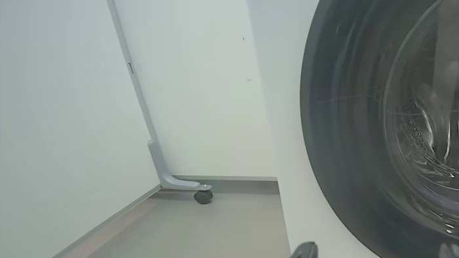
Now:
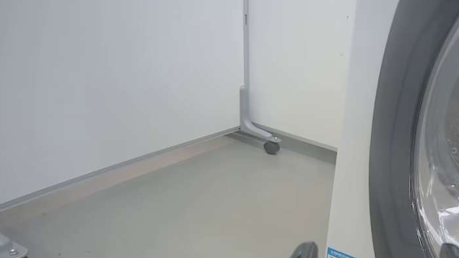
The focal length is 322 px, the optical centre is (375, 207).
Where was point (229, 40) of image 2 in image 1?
[118, 93]
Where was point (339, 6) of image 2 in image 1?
[233, 28]
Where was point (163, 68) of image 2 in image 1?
[45, 148]
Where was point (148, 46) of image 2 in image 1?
[19, 128]
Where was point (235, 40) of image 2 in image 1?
[124, 92]
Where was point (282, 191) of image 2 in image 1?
[231, 243]
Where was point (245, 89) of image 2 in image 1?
[154, 143]
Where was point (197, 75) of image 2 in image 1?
[92, 144]
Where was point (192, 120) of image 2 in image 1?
[101, 196]
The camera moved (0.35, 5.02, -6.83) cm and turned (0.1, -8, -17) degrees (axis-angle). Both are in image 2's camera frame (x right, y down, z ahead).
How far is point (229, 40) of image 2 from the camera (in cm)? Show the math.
In image 1: (118, 93)
Lens distortion: too large to triangulate
Depth by eye ≈ 109.7 cm
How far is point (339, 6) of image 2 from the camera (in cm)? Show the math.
In image 1: (233, 28)
Lens distortion: small
Without the rotation = (233, 28) rotated by (-0.1, 8, 17) degrees = (338, 10)
Parallax in y = 10 - 6 = 4 px, too small to triangulate
Depth by eye ≈ 100.3 cm
